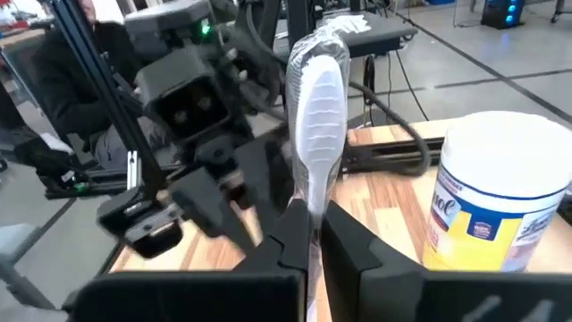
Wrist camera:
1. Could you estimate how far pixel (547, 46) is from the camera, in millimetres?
3207 mm.
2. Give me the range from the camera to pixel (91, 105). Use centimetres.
124.2 cm.
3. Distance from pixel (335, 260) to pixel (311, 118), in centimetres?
3.8 cm.
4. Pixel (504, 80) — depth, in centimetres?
272.4 cm.
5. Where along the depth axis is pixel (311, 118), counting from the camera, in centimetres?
7.9 cm.
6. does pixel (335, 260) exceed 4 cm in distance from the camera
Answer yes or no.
Yes.
